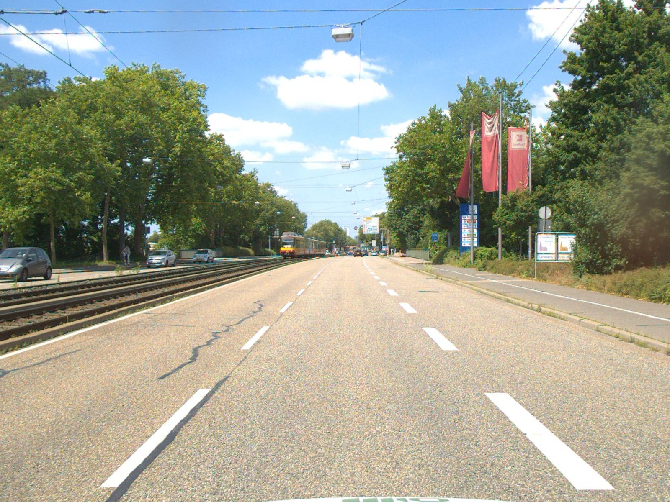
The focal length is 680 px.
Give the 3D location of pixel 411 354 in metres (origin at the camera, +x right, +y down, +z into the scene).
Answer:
(1.11, 1.42, 9.74)

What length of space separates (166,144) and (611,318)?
5294 cm

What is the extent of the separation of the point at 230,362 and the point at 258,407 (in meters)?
2.53

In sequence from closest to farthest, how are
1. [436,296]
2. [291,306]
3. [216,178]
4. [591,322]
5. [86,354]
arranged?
[86,354], [591,322], [291,306], [436,296], [216,178]

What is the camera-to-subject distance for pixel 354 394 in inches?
278

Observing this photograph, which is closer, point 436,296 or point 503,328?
point 503,328

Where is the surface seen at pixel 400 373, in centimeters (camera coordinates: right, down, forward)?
(78, 141, 814)

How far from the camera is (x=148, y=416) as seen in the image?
20.2 feet

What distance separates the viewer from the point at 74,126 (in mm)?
56519

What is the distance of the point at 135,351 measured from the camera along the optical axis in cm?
989

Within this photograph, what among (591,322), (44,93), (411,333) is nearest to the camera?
(411,333)

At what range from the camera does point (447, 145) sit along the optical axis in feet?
179

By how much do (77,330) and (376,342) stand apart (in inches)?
213

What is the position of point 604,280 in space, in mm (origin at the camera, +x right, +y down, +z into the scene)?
(8590, 887, 21240)

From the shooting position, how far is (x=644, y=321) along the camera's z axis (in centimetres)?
1281

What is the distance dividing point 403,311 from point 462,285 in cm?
1151

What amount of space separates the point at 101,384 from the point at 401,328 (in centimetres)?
640

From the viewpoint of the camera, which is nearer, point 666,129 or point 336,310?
point 336,310

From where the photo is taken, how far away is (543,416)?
609 centimetres

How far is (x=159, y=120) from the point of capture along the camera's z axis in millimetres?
61911

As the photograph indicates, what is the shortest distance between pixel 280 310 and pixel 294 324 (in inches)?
116

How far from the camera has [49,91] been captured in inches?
2398

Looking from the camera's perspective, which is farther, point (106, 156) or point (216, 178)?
point (216, 178)
